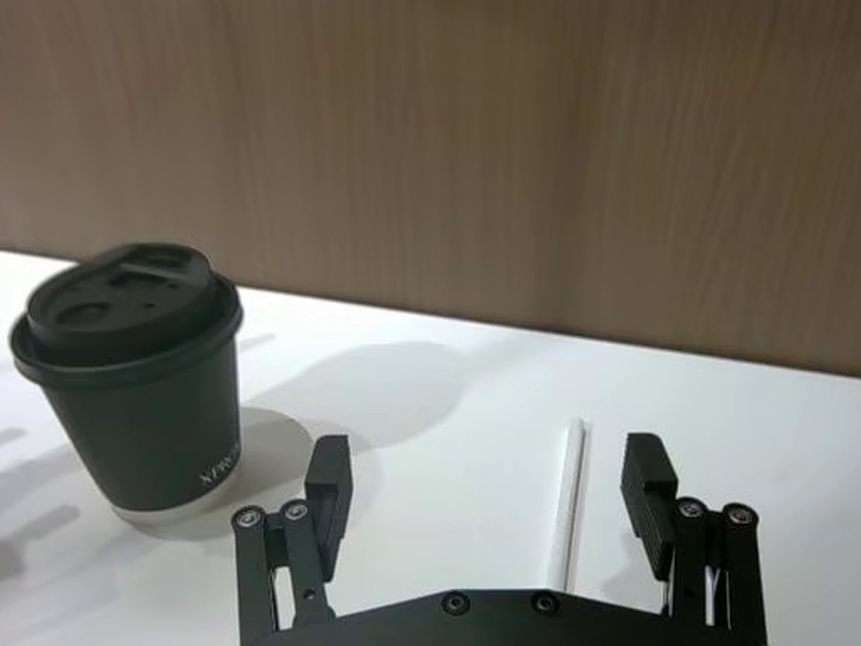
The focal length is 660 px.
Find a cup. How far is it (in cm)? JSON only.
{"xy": [125, 338], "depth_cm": 24.3}
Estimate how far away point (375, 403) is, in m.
0.377
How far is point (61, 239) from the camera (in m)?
0.533
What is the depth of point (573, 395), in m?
0.383
